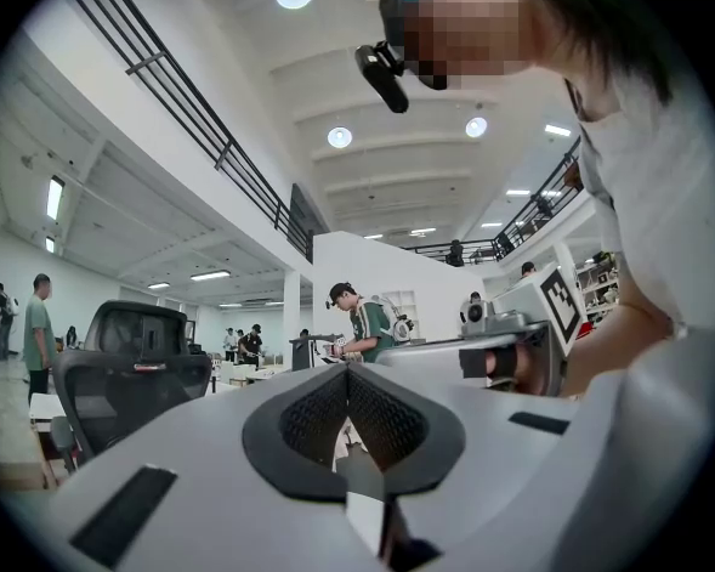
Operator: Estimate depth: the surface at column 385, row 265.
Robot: Around 4.06 m.
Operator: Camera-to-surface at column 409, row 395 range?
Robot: Around 0.07 m.
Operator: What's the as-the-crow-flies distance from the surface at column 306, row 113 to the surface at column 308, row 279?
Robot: Around 3.87 m.
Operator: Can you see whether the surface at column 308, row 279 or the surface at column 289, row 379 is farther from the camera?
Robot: The surface at column 308, row 279.
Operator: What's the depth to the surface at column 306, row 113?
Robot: Around 3.07 m.
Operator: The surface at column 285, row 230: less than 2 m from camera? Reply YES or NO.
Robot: NO.
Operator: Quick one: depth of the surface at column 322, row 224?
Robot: Around 5.61 m.
